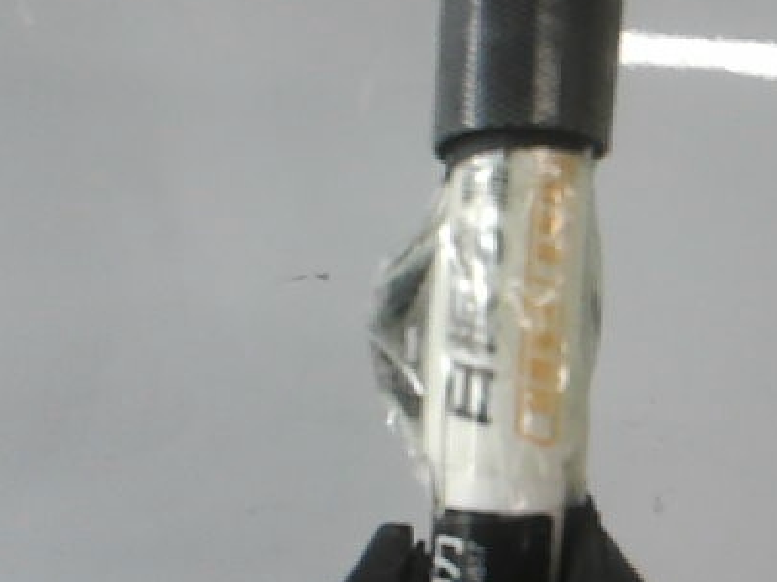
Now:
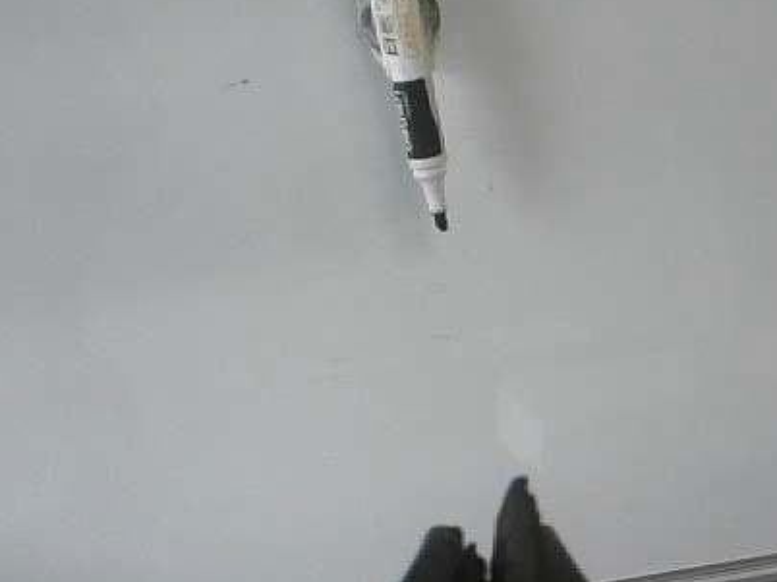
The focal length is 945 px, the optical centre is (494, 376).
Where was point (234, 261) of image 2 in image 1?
[233, 540]
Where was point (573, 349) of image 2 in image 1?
out of view
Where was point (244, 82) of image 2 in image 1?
[320, 283]
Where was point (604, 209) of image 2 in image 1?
out of view
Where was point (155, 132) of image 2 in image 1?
[165, 328]
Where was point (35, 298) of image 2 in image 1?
out of view
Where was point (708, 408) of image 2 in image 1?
out of view
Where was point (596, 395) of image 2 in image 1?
out of view
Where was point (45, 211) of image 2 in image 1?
out of view
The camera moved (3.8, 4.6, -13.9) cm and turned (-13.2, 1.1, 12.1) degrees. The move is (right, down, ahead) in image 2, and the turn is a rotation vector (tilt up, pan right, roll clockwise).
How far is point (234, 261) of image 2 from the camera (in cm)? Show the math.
Same point in image 1: (233, 540)
Lens distortion: small
With the camera's turn undone = (233, 540) rotated by (13.2, -1.1, -12.1) degrees = (236, 375)
Disparity in y = 375 - 261 = 114 px
Pixels from centre = 375 - 376 = -1 px
Depth = (focal length * move down - pixels from centre * move ahead) / disparity = (945 * 4.6 - (-1) * (-13.9)) / 114 = (4347 - 13.9) / 114 = 4333.1 / 114 = 38.0 cm
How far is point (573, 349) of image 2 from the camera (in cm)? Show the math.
Same point in image 1: out of view, so can't triangulate
Depth by eye ≈ 43.0 cm
